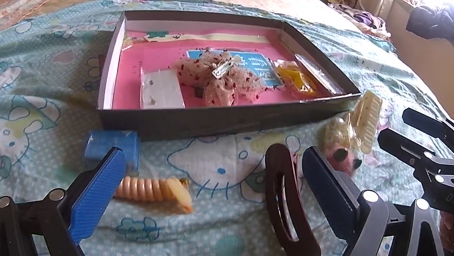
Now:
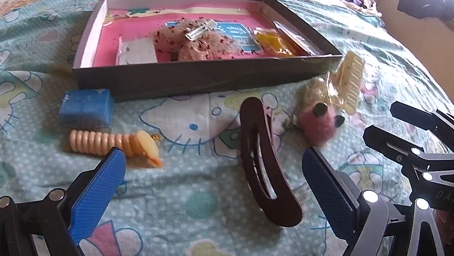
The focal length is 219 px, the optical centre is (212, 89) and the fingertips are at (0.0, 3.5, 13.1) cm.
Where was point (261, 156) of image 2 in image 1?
[285, 199]
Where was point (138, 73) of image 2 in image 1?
[166, 116]
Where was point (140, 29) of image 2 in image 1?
[161, 57]
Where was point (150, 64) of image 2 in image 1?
[178, 109]
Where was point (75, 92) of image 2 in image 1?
[100, 132]
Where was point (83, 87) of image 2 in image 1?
[108, 128]
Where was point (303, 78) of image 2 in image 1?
[323, 117]
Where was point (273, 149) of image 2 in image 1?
[298, 194]
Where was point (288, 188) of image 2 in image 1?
[308, 227]
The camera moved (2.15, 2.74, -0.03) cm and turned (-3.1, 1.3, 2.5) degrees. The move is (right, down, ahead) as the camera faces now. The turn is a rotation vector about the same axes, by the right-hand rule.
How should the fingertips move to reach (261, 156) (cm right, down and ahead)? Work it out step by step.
In image 1: (285, 199)
Lens distortion: too large to triangulate
Depth ≈ 15.7 cm
Right of the camera ≈ 3.7 cm
Down from the camera ≈ 5.0 cm
From the fingertips = (right, down, depth) - fingertips = (3.7, 5.0, 15.7) - (0.0, 3.5, 13.1) = (3.7, 1.5, 2.6) cm
Is that point where the fingertips would close? no
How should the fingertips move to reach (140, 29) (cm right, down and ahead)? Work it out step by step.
In image 1: (161, 57)
Lens distortion: too large to triangulate
Depth ≈ 28.3 cm
Right of the camera ≈ -9.9 cm
Down from the camera ≈ -8.3 cm
From the fingertips = (right, down, depth) - fingertips = (-9.9, -8.3, 28.3) - (0.0, 3.5, 13.1) = (-9.9, -11.8, 15.2) cm
Is that point where the fingertips would close? no
